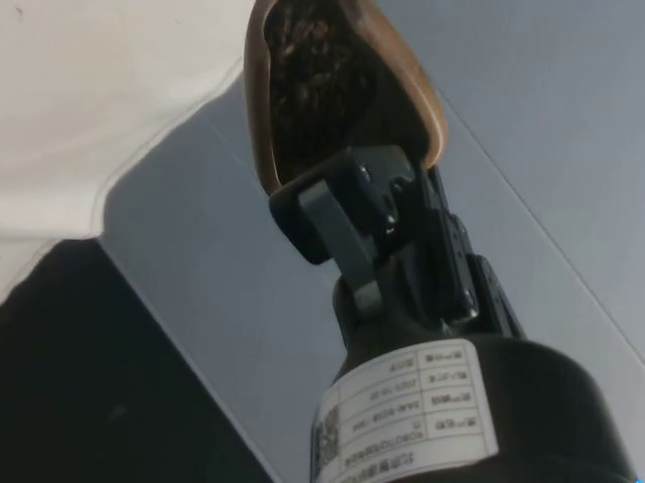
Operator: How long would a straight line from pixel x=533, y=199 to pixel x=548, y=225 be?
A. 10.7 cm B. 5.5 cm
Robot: B. 5.5 cm
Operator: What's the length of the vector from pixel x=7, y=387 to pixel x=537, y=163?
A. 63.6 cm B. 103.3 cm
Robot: B. 103.3 cm
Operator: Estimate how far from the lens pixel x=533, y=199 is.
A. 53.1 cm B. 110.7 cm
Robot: B. 110.7 cm
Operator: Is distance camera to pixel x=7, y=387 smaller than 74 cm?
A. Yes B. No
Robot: B. No
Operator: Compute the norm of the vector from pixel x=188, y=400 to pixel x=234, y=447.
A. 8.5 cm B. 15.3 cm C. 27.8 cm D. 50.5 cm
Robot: B. 15.3 cm
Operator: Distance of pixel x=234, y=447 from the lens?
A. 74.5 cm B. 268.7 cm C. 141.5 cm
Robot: C. 141.5 cm
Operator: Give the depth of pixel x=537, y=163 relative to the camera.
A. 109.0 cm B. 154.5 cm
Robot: A. 109.0 cm
